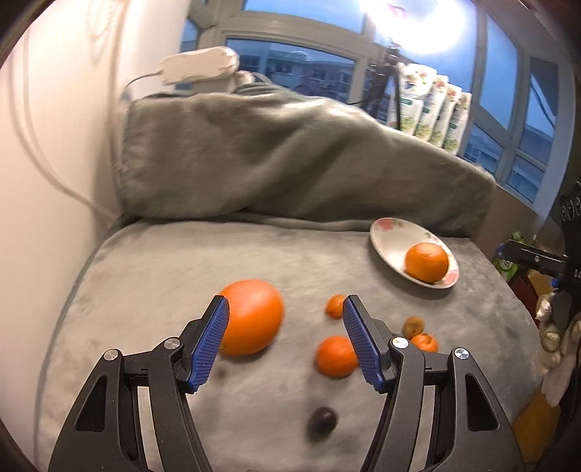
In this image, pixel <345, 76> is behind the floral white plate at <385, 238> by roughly 19.2 inches.
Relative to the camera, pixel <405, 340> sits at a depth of 2.8 inches.
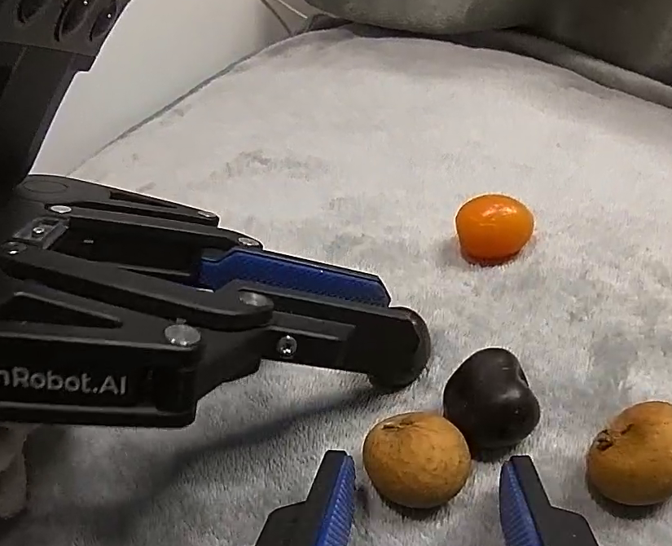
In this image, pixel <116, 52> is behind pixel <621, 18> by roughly 4.8 inches.
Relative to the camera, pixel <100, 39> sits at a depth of 5.3 inches.
